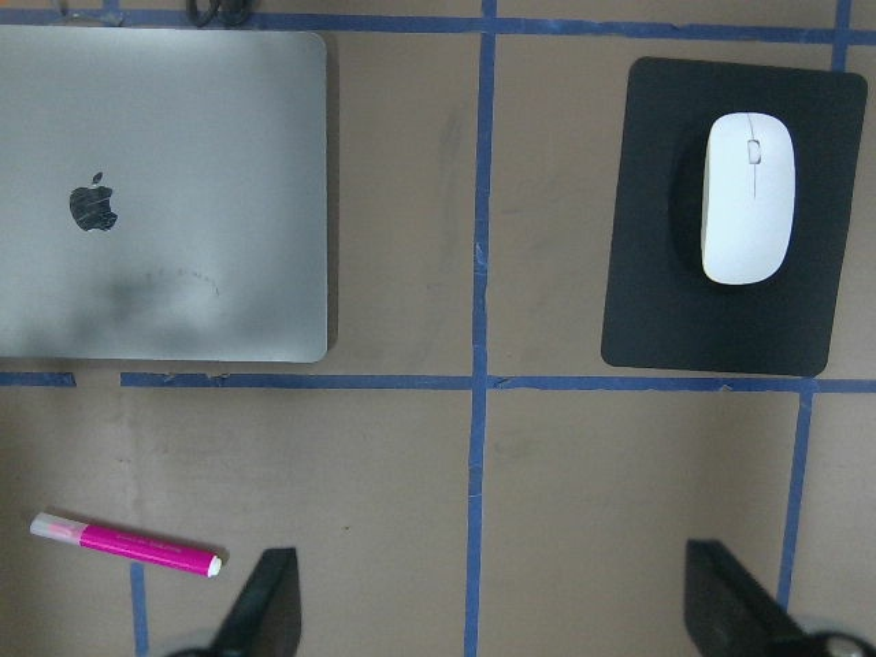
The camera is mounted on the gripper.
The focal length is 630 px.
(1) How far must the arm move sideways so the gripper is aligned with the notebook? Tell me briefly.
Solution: Roughly 194 millimeters left.
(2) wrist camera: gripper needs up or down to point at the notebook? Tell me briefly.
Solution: Up.
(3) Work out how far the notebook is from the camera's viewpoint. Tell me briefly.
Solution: Maybe 411 millimeters.
